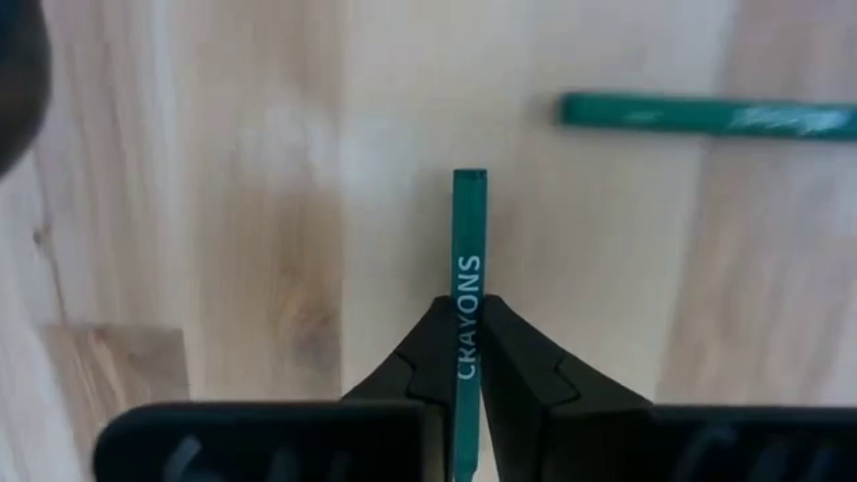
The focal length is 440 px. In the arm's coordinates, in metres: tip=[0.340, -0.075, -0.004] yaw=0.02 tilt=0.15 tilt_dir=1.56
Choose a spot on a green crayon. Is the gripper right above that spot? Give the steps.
Green crayon: pixel (469, 268)
Going straight down, the gripper lands at: (469, 313)
Error right in the image ~ -0.002 m
Error up in the image ~ 0.016 m
Image right, in the arm's axes = (cos(yaw), sin(yaw)) = (cos(0.02), sin(0.02)) = (1.000, 0.020)
Image up, in the arm's axes = (-sin(yaw), cos(yaw)) = (-0.020, 1.000)
Move = error right * image right + error up * image up = -0.002 * (1.000, 0.020) + 0.016 * (-0.020, 1.000) = (-0.002, 0.016) m
Goal = tip + move = (0.340, -0.075) + (-0.002, 0.016) = (0.338, -0.059) m
Length of the move = sqrt((-0.002)**2 + 0.016**2) = 0.016 m
Lined up (within 0.02 m)? 0.016 < 0.02, so yes
